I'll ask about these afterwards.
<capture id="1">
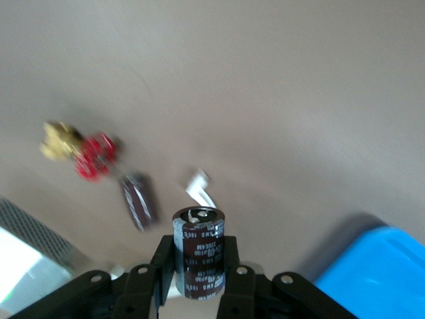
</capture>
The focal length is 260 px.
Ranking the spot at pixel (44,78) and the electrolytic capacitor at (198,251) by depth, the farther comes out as the spot at pixel (44,78).
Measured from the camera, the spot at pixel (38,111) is 286mm away.
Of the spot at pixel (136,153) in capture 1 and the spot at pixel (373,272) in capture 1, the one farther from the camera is the spot at pixel (373,272) in capture 1.
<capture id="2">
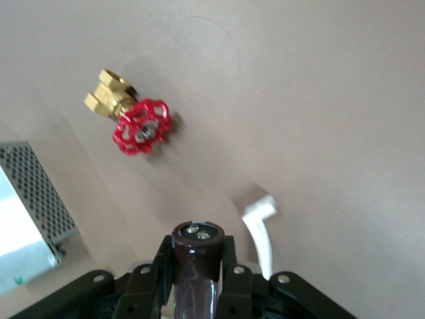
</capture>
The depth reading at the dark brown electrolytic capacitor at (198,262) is 139mm.
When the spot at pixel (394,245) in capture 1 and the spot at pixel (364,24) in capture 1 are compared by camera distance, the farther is the spot at pixel (394,245) in capture 1.
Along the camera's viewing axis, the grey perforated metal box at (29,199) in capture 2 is 233mm out.
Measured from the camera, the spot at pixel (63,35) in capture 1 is 266mm away.
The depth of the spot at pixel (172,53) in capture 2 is 219mm.
